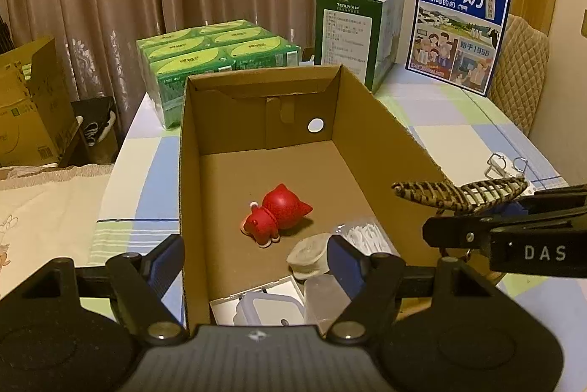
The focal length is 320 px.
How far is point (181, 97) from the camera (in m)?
0.480
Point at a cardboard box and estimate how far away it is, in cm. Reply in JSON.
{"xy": [357, 28], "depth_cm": 50.5}
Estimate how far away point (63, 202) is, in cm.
75.0
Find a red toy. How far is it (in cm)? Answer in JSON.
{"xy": [280, 211], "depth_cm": 33.1}
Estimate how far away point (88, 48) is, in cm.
138.3
